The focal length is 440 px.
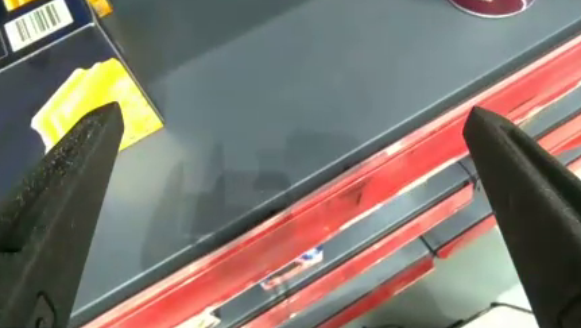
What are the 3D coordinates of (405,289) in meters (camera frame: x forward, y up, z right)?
(1.066, -0.294, 0.269)

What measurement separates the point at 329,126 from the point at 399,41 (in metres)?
0.081

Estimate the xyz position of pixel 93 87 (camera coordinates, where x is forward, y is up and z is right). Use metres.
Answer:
(0.214, 0.039, -0.100)

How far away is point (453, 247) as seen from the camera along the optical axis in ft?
3.567

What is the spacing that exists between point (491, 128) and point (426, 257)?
1.000m

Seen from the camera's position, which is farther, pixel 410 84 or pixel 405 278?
pixel 405 278

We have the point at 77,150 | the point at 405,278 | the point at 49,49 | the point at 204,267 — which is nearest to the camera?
the point at 77,150

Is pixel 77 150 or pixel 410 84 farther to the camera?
pixel 410 84

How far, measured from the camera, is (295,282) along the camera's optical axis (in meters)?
0.635

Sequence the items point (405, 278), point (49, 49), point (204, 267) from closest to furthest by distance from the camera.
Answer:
1. point (49, 49)
2. point (204, 267)
3. point (405, 278)

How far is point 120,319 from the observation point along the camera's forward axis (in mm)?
242

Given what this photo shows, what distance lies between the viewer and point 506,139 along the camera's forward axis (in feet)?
0.386

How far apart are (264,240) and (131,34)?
0.178m

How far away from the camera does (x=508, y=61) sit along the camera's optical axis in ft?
0.954

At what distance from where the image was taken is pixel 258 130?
0.276m

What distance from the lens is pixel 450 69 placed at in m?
0.289

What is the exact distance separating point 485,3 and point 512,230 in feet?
0.766

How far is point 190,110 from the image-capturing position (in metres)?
0.283

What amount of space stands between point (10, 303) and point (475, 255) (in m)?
1.174

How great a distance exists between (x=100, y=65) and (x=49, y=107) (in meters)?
0.034

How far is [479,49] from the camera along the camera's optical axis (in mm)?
294

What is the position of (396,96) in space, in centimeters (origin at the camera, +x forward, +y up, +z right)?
(28.2, 4.3, 6.7)

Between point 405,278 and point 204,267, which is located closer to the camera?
point 204,267
